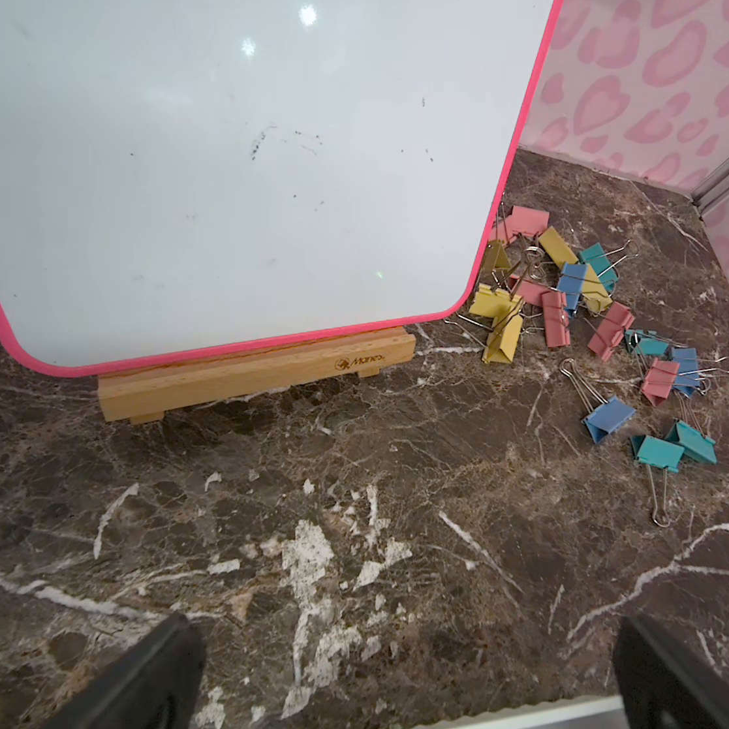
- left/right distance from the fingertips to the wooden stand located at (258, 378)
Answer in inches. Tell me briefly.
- 3.6 inches to the left, more or less.
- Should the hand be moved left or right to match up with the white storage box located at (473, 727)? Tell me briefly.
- My answer: right.
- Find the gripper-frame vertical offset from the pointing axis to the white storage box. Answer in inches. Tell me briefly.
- I'd say 6.2 inches down.
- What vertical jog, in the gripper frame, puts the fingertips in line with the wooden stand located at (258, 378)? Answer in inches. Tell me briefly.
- Move the gripper 1.0 inches down.
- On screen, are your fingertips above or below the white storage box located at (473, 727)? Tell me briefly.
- In the frame, the fingertips are above the white storage box located at (473, 727).
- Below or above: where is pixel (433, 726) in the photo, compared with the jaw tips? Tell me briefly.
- In the photo, pixel (433, 726) is below the jaw tips.
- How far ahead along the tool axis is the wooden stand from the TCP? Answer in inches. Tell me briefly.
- 6.9 inches from the fingertips.
